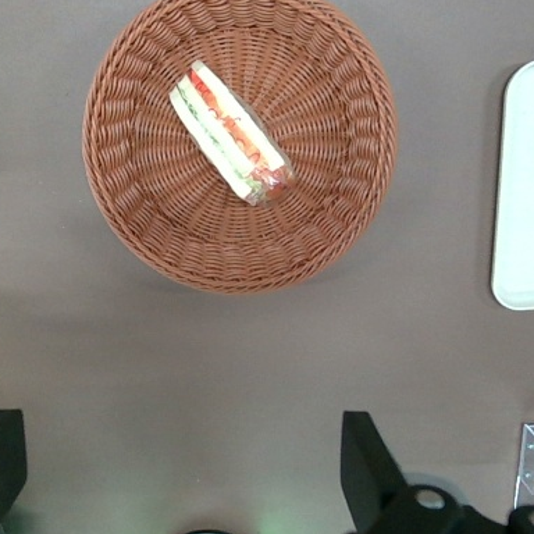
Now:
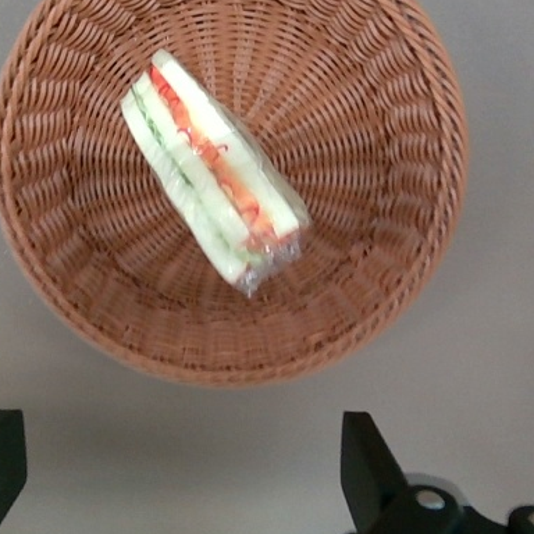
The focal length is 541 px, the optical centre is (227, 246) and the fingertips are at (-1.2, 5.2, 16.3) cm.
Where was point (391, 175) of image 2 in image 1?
[350, 148]
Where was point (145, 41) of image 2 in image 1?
[186, 55]
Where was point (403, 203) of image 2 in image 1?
[358, 166]
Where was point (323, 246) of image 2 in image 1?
[304, 197]
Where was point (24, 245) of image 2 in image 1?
[102, 188]
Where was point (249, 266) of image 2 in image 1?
[253, 189]
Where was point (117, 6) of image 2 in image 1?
[170, 32]
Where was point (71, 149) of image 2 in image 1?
[132, 127]
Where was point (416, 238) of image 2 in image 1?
[365, 188]
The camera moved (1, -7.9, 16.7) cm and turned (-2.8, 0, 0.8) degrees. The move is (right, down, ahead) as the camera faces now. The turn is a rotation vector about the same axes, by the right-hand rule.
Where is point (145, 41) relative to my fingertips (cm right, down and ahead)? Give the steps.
Match in image 1: (186, 55)
Lens distortion: small
Without the rotation = (186, 55) rotated by (2.8, 0, -0.8) degrees = (182, 25)
Parallax in x = 182 - 145 = 37 px
Pixels from centre = 182 - 227 = -45 px
Depth = (focal length * move right - pixels from centre * move ahead) / parallax = (541 * 1 - (-45) * 16.7) / 37 = (541 - (-751.5)) / 37 = 1292.5 / 37 = 34.9 cm
Right of the camera = (x - centre x) * depth / focal length = (145 - 227) * 34.9 / 541 = -5.3 cm
Down from the camera = (y - centre y) * depth / focal length = (41 - 246) * 34.9 / 541 = -13.2 cm
Offset = (right, down, depth) - fingertips = (-5.3, -13.2, 34.9) - (-1.2, 5.2, 16.3) = (-4.1, -18.4, 18.6) cm
Between the fingers? no
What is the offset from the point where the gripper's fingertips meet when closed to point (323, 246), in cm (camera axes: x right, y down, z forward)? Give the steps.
Match in image 1: (304, 197)
Lens distortion: small
Without the rotation = (304, 197) rotated by (2.8, 0, -0.8) degrees = (304, 169)
Parallax in y = 169 - 246 = -77 px
Pixels from centre = 169 - 246 = -77 px
Depth = (focal length * move down - pixels from centre * move ahead) / parallax = (541 * (-7.9) - (-77) * 16.7) / (-77) = (-4273.9 - (-1285.9)) / (-77) = -2988 / (-77) = 38.8 cm
Right of the camera = (x - centre x) * depth / focal length = (323 - 227) * 38.8 / 541 = 6.9 cm
Down from the camera = (y - centre y) * depth / focal length = (246 - 246) * 38.8 / 541 = 0.0 cm
Offset = (right, down, depth) - fingertips = (6.9, 0.0, 38.8) - (-1.2, 5.2, 16.3) = (8.1, -5.2, 22.5) cm
Between the fingers? no
